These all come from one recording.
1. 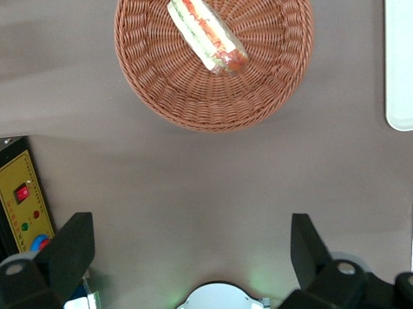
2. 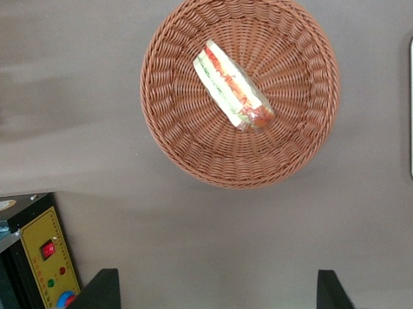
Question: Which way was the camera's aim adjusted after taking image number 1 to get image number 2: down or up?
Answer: up

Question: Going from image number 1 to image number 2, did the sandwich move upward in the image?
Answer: no

